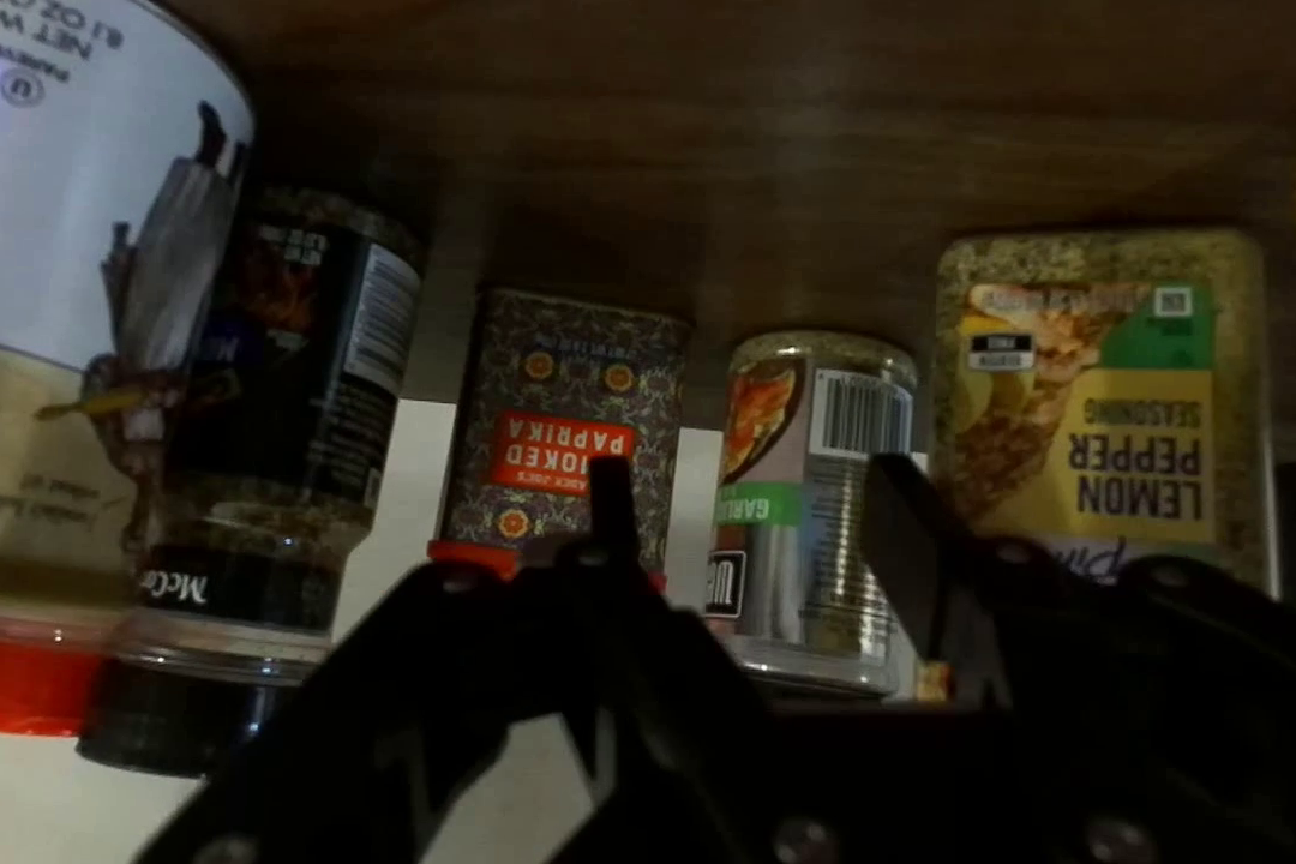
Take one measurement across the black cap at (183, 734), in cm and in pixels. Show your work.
Actual size ≈ 2.0 cm
Edge pixels: (178, 775), (192, 676)
Apparent size = √((192 − 178)² + (775 − 676)²) = 100 px
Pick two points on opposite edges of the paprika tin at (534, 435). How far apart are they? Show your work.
Actual size ≈ 6.1 cm
Edge pixels: (456, 422), (675, 460)
Apparent size = √((675 − 456)² + (460 − 422)²) = 222 px
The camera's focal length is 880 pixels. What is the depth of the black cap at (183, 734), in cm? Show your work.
Distance from the camera = focal length × actual size / apparent size = 880 × 2.0 / 100 = 17.6 cm
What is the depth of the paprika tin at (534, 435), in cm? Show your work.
Distance from the camera = focal length × actual size / apparent size = 880 × 6.1 / 222 = 24.2 cm
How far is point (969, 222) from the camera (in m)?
0.184
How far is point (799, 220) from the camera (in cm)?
19.3
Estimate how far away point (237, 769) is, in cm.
8.6
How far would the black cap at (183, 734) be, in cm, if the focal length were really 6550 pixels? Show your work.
Distance from the camera = focal length × actual size / apparent size = 6550 × 2.0 / 100 = 131.0 cm
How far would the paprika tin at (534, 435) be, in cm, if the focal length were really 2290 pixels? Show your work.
Distance from the camera = focal length × actual size / apparent size = 2290 × 6.1 / 222 = 62.9 cm
